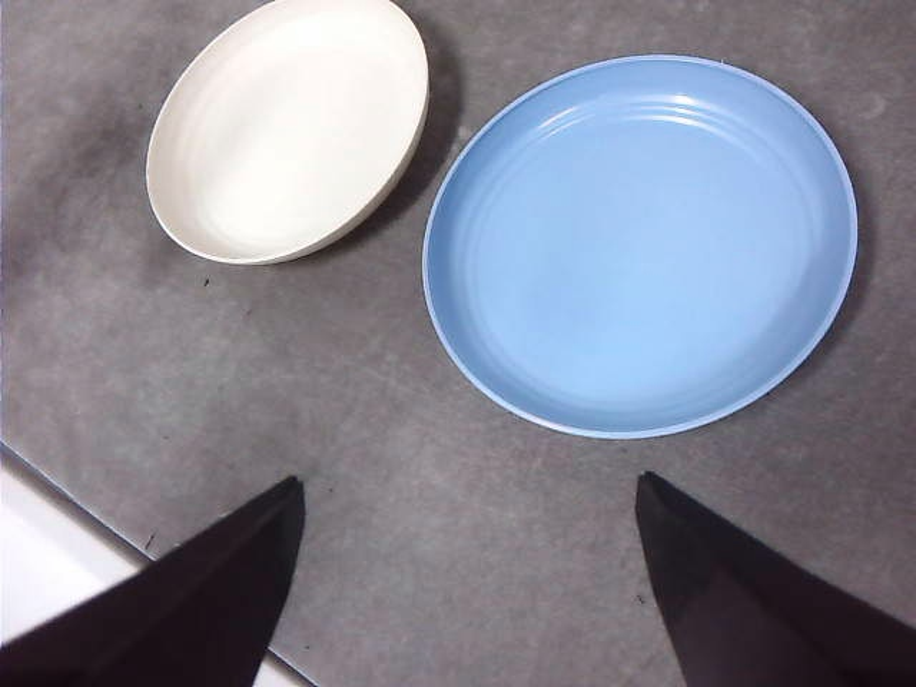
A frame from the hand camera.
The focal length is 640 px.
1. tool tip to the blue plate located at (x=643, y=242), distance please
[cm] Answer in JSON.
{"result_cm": 23.4}
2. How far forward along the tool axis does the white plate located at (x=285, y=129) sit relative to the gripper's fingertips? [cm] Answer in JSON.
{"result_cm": 34.8}
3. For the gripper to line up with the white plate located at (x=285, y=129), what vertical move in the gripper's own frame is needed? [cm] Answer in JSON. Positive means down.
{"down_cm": -4.8}
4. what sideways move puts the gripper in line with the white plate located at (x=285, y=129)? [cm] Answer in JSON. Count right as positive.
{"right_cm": -12.2}
